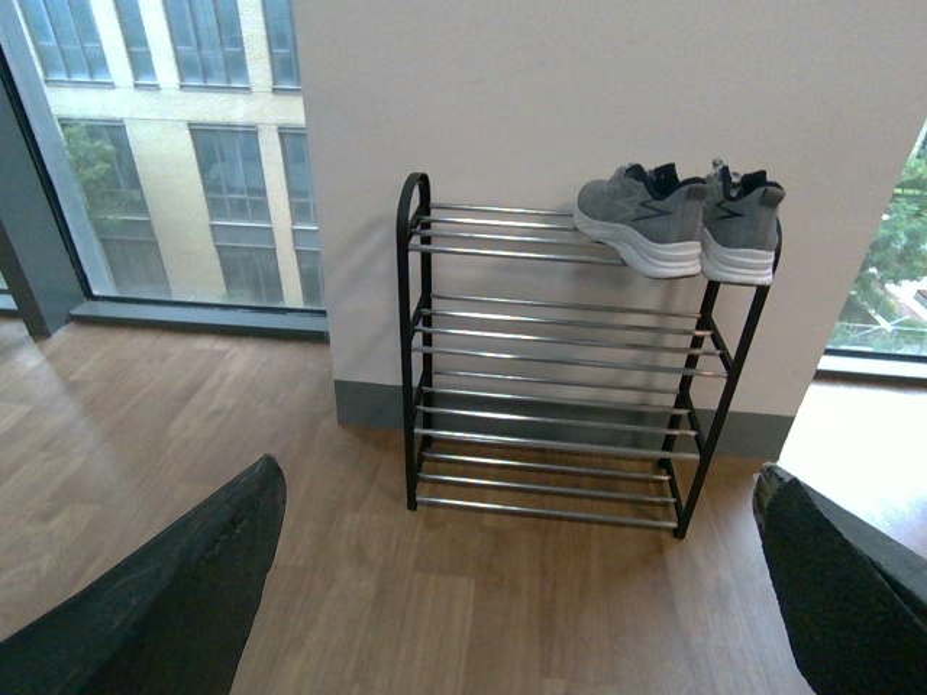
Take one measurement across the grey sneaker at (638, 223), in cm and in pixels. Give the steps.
Actual span ≈ 11.5 cm
Edge pixels: (635, 268), (642, 167)
Apparent span = √((642 − 635)² + (268 − 167)²) = 101 px
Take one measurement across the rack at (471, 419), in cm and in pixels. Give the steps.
Actual span ≈ 49.0 cm
Edge pixels: (402, 337), (724, 423)
Apparent span = √((724 − 402)² + (423 − 337)²) = 333 px
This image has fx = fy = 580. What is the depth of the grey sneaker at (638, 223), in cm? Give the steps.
Distance from the camera = focal length × actual span ÷ apparent span = 580 × 11.5 ÷ 101 = 66.0 cm
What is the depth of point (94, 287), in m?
1.507
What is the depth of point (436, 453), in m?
1.047
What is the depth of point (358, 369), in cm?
110.6
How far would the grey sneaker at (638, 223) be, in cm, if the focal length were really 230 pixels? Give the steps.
Distance from the camera = focal length × actual span ÷ apparent span = 230 × 11.5 ÷ 101 = 26.2 cm
